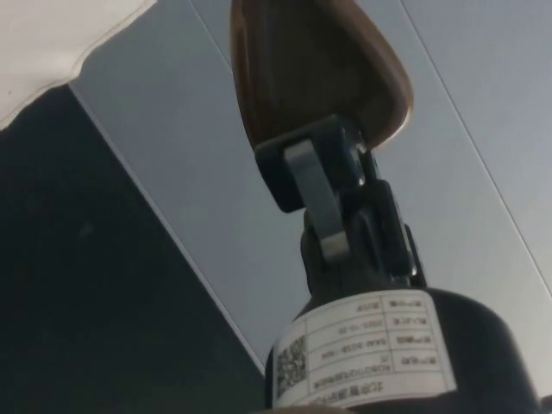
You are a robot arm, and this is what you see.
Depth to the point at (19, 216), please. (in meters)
Around 1.117m.

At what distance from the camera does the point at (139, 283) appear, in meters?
I'd say 1.277m.

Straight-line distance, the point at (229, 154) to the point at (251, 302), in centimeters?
roughly 39.9cm

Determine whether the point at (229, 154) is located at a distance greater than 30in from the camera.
Yes.

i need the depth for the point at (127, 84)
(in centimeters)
118.6cm or so.

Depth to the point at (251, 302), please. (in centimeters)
That's 136.8cm.

